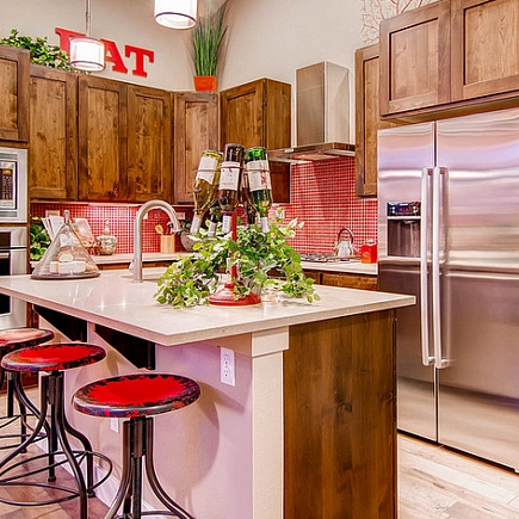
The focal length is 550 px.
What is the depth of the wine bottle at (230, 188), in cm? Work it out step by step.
Opposite edges: (233, 143), (225, 232)
Physical size ~ 31.9 cm
Apparent size = sqrt((233 - 225)**2 + (232 - 143)**2) = 89 px
Depth = focal length * physical size / apparent size = 550 * 31.9 / 89 = 197.1 cm
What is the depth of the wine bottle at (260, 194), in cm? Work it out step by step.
Opposite edges: (255, 147), (264, 231)
Physical size ~ 30.4 cm
Apparent size = sqrt((264 - 255)**2 + (231 - 147)**2) = 84 px
Depth = focal length * physical size / apparent size = 550 * 30.4 / 84 = 199.0 cm
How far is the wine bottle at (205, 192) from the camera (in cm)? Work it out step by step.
Opposite edges: (208, 150), (196, 235)
Physical size ~ 31.8 cm
Apparent size = sqrt((208 - 196)**2 + (235 - 150)**2) = 86 px
Depth = focal length * physical size / apparent size = 550 * 31.8 / 86 = 203.4 cm
